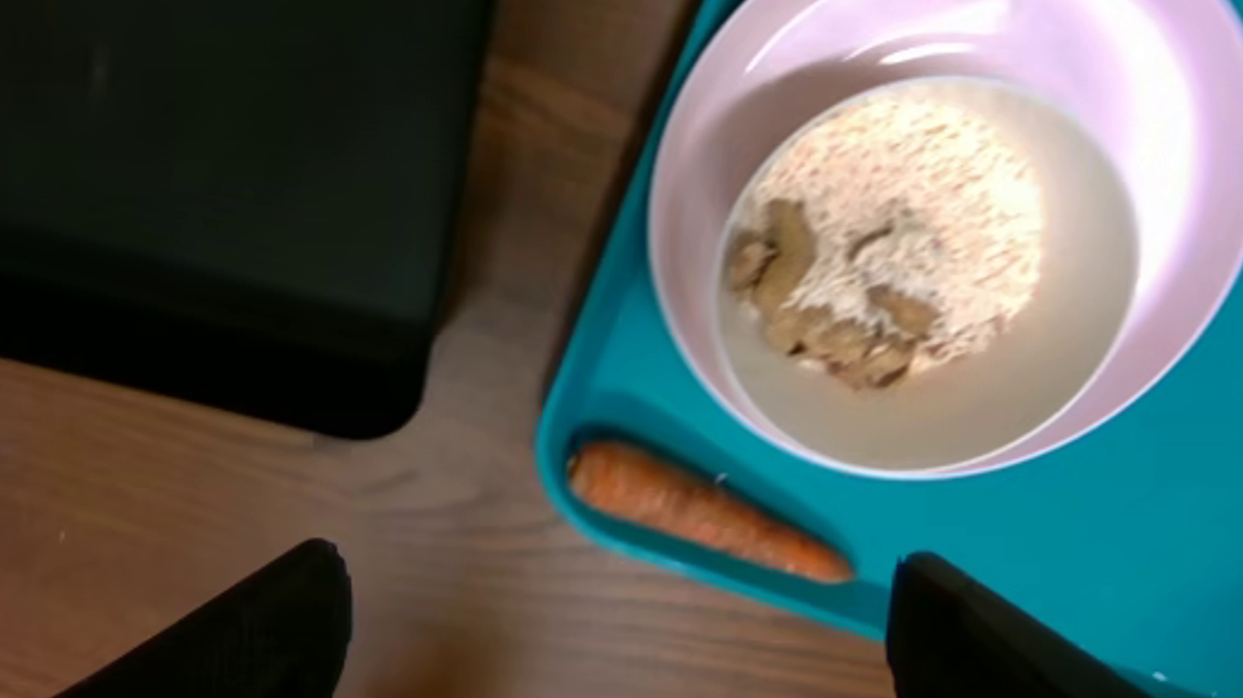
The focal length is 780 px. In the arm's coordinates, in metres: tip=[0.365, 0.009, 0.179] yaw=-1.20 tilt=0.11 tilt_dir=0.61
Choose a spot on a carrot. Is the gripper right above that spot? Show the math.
Carrot: pixel (627, 484)
Spot straight below the gripper: (632, 231)
Error right in the picture ≈ -0.001 m
Error up in the picture ≈ -0.090 m
Picture right, in the arm's axes = (cos(yaw), sin(yaw)) = (cos(-1.20), sin(-1.20)) = (0.362, -0.932)
Picture up, in the arm's axes = (-sin(yaw), cos(yaw)) = (0.932, 0.362)
Move = error right × picture right + error up × picture up = -0.001 × (0.362, -0.932) + (-0.090) × (0.932, 0.362) = (-0.084, -0.032) m
New position = tip + move = (0.365, 0.009) + (-0.084, -0.032) = (0.281, -0.023) m
Distance to move = √((-0.084)² + (-0.032)²) = 0.090 m
Lined up (within 0.02 m)? 0.090 ≥ 0.02, so no
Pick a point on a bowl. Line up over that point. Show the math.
Bowl: pixel (923, 426)
Spot straight below the gripper: (632, 231)
Error right in the picture ≈ 0.096 m
Error up in the picture ≈ -0.059 m
Picture right, in the arm's axes = (cos(yaw), sin(yaw)) = (cos(-1.20), sin(-1.20)) = (0.362, -0.932)
Picture up, in the arm's axes = (-sin(yaw), cos(yaw)) = (0.932, 0.362)
Move = error right × picture right + error up × picture up = 0.096 × (0.362, -0.932) + (-0.059) × (0.932, 0.362) = (-0.020, -0.111) m
New position = tip + move = (0.365, 0.009) + (-0.020, -0.111) = (0.345, -0.102) m
Distance to move = √((-0.020)² + (-0.111)²) = 0.113 m
Lined up to begin with (within 0.02 m)? 0.113 ≥ 0.02, so no
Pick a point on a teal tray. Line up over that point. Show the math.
Teal tray: pixel (1179, 536)
Spot straight below the gripper: (632, 231)
Error right in the picture ≈ 0.220 m
Error up in the picture ≈ -0.125 m
Picture right, in the arm's axes = (cos(yaw), sin(yaw)) = (cos(-1.20), sin(-1.20)) = (0.362, -0.932)
Picture up, in the arm's axes = (-sin(yaw), cos(yaw)) = (0.932, 0.362)
Move = error right × picture right + error up × picture up = 0.220 × (0.362, -0.932) + (-0.125) × (0.932, 0.362) = (-0.037, -0.250) m
New position = tip + move = (0.365, 0.009) + (-0.037, -0.250) = (0.328, -0.241) m
Distance to move = √((-0.037)² + (-0.250)²) = 0.253 m
Lined up to begin with (within 0.02 m)? 0.253 ≥ 0.02, so no
